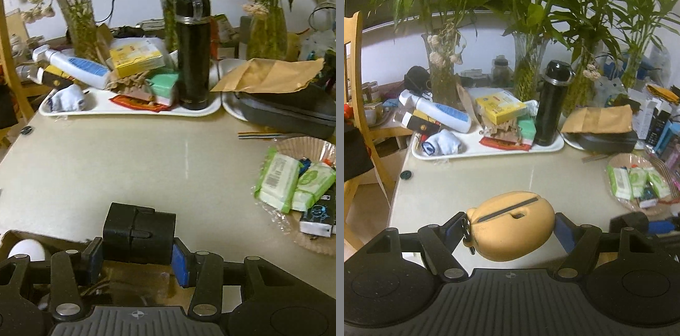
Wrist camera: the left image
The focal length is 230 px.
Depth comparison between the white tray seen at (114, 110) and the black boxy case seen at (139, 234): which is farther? The white tray is farther.
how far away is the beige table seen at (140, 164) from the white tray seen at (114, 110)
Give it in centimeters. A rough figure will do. That's roughly 15 centimeters.
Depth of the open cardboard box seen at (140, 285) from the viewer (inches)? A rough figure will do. That's 10 inches.
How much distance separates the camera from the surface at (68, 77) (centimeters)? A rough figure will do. Maybe 52 centimeters.
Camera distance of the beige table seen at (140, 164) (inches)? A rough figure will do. Maybe 15 inches.
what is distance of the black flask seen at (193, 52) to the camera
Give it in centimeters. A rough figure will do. I'd say 38 centimeters.
